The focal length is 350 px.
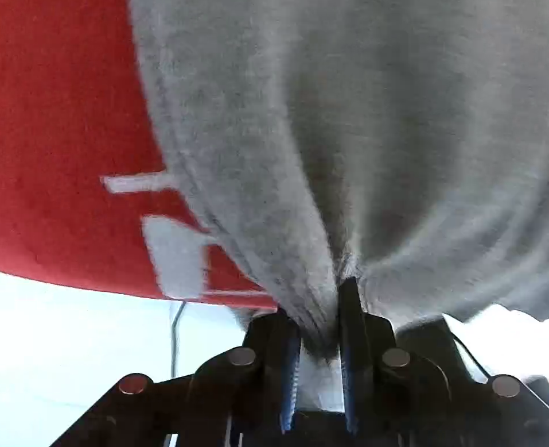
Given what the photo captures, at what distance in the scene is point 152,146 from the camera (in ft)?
0.332

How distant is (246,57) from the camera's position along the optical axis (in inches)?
3.20

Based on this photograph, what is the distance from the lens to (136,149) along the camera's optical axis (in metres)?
0.102

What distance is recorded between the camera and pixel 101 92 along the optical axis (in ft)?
0.300

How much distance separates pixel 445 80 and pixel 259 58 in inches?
2.30

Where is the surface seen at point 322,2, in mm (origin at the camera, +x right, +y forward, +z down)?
(11, 79, -57)

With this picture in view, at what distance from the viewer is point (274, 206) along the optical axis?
0.323ft

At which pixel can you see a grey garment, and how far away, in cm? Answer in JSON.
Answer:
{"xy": [404, 46], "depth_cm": 8.9}

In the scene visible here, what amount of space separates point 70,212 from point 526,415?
0.488 ft

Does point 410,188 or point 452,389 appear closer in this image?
point 452,389

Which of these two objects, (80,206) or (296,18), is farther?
(80,206)

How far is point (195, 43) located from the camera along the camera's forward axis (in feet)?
0.259

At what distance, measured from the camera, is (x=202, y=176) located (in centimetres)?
9.6

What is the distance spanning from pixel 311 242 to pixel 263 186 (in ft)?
0.072

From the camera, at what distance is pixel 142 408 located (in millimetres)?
71

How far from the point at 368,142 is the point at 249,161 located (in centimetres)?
3.9

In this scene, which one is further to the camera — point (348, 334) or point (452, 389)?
point (348, 334)

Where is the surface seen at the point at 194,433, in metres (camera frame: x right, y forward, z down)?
(-0.018, 0.062, 0.043)
